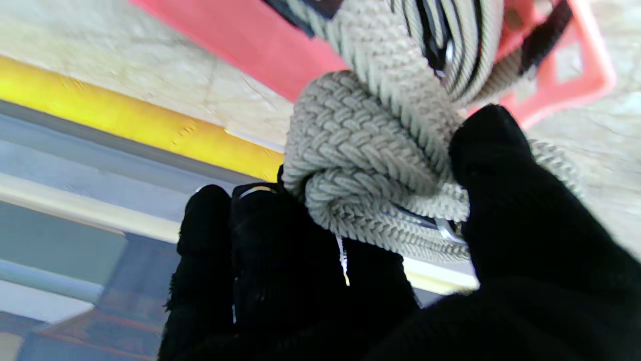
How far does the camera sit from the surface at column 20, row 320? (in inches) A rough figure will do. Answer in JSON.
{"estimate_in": 11}

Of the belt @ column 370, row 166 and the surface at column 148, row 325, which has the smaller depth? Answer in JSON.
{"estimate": "belt @ column 370, row 166"}

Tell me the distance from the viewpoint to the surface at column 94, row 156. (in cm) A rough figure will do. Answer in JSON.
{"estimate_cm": 34}

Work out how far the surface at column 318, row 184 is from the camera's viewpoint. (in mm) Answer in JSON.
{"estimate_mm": 83}

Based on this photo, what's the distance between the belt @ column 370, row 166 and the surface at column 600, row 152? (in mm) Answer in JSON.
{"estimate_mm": 315}

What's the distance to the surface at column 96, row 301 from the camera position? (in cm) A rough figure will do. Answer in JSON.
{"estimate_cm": 29}

